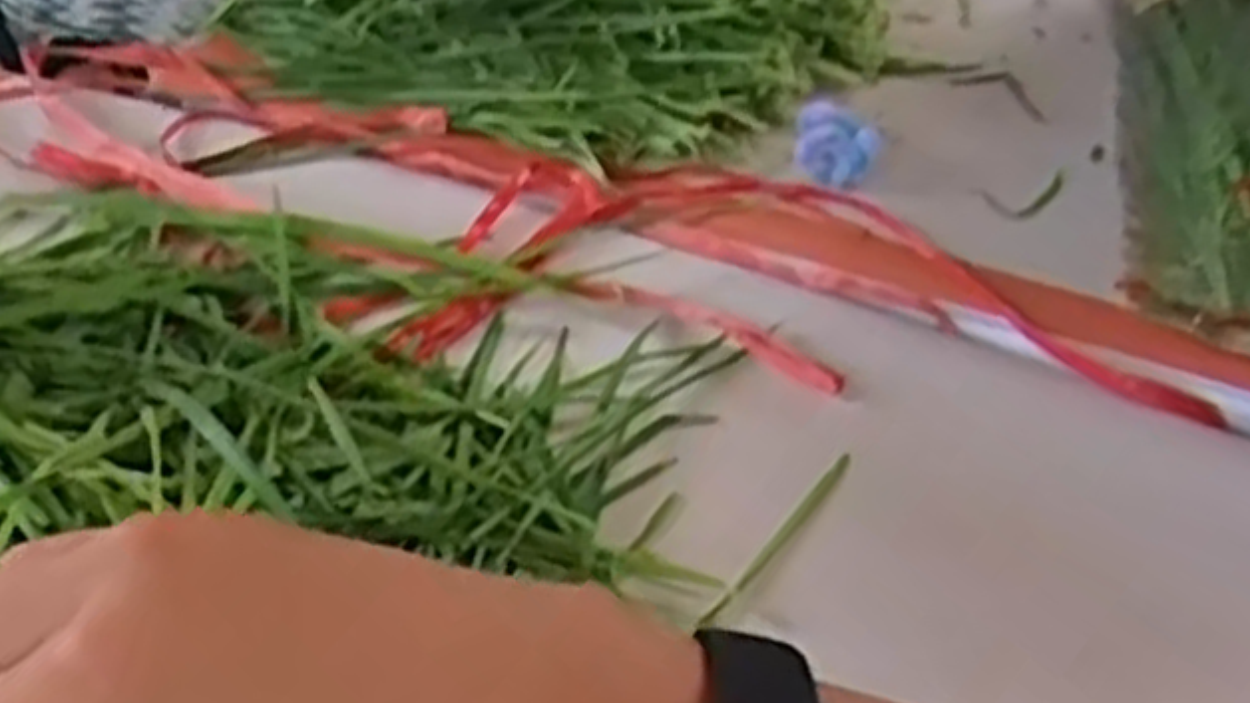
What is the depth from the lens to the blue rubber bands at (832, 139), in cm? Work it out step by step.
Edges: (834, 100), (834, 188)
Actual size parallel to the image plane ≈ 4.1 cm
Size in pixels = 188 − 100 = 88 px
Focal length ≈ 1430 px
Depth = focal length × actual size / size in pixels = 1430 × 4.1 / 88 = 66.6 cm
